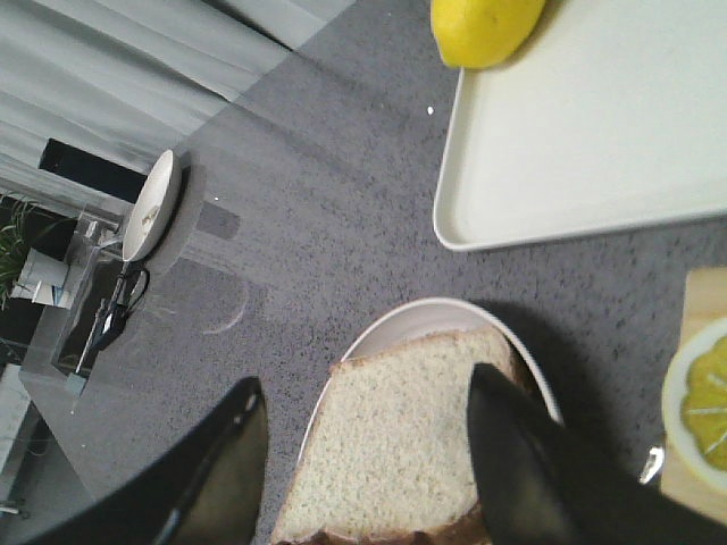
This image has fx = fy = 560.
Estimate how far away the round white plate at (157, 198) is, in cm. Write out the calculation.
Real size ≈ 19.7 cm
Edge pixels: (130, 260), (175, 159)
Apparent size = √((175 − 130)² + (260 − 159)²) = 111 px
Distance from the camera = focal length × real size / apparent size = 560 × 19.7 / 111 = 99.4 cm
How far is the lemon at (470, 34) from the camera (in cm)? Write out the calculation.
Real size ≈ 5.6 cm
Edge pixels: (434, 34), (528, 34)
Apparent size = 528 − 434 = 94 px
Distance from the camera = focal length × real size / apparent size = 560 × 5.6 / 94 = 33.4 cm
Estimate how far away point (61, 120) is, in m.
1.182
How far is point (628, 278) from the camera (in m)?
0.237
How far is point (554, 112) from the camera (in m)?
0.305
